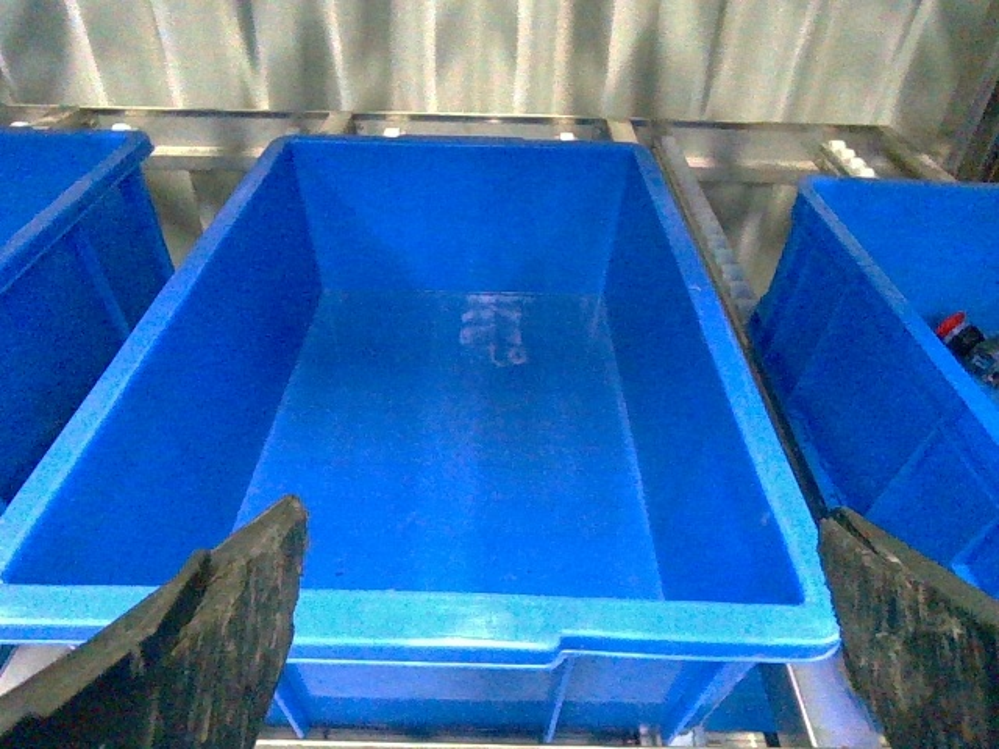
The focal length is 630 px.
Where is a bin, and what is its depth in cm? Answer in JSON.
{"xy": [465, 344], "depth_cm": 64.1}
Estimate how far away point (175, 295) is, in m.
0.392
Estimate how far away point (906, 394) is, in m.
0.404
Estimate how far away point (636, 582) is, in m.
0.438
